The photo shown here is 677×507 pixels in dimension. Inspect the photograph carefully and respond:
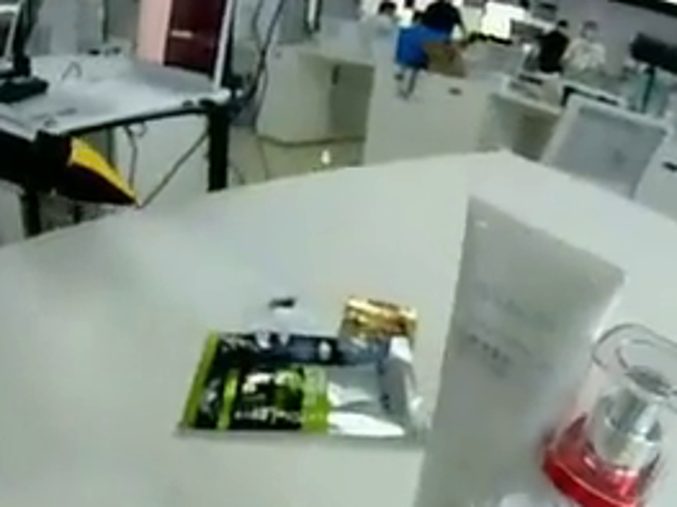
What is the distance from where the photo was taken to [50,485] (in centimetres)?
26.3

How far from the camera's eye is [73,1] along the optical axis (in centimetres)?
428.4

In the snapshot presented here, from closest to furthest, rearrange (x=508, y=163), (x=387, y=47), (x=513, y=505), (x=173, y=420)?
(x=513, y=505) → (x=173, y=420) → (x=508, y=163) → (x=387, y=47)

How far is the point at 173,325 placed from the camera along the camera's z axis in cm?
42.9

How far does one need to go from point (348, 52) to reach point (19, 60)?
2.431 metres

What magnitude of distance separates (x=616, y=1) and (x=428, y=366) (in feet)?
17.771

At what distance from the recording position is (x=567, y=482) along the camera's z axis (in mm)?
148

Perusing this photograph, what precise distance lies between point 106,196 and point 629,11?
18.118 feet

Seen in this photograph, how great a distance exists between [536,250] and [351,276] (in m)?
0.383

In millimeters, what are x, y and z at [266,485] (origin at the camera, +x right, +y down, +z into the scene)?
(-41, 130, 286)

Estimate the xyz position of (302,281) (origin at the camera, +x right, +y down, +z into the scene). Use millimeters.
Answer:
(-34, 27, 515)

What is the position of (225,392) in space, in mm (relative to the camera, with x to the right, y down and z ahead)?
(-77, 93, 356)

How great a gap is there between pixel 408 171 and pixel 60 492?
76.9cm

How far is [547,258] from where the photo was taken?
15.7cm

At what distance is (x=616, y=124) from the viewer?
66.38 inches

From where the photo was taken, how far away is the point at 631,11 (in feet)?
14.198

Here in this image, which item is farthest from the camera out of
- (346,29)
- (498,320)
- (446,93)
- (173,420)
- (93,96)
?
(346,29)

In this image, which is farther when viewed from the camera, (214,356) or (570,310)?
(214,356)

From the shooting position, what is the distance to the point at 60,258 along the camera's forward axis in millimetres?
524

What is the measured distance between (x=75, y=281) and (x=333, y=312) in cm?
24.9

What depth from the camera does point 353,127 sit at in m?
4.115

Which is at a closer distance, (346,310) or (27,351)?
(27,351)

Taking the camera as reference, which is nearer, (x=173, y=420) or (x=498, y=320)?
(x=498, y=320)
